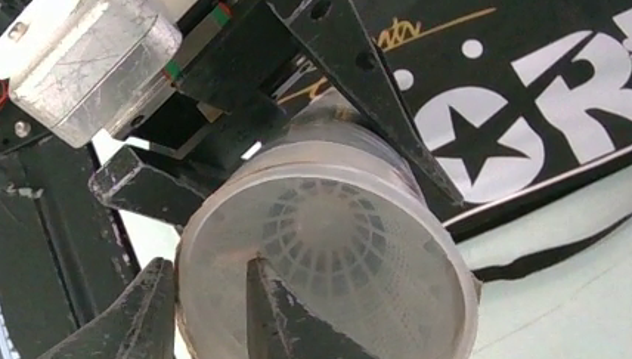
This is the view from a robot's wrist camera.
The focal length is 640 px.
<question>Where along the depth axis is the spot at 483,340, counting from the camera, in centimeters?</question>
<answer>Seen from the camera, the spot at 483,340 lies at a depth of 49.4 centimeters.</answer>
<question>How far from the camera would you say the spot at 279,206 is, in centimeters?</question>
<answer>The range from the camera to the spot at 279,206 is 15.0 centimeters.</answer>
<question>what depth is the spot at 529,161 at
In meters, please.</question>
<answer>The spot at 529,161 sits 0.517 meters from the camera.</answer>
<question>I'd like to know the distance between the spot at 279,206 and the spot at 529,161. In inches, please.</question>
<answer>The spot at 279,206 and the spot at 529,161 are 15.9 inches apart.</answer>
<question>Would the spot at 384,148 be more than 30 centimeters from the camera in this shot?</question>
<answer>No.</answer>
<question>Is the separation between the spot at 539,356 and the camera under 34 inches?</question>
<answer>Yes.</answer>
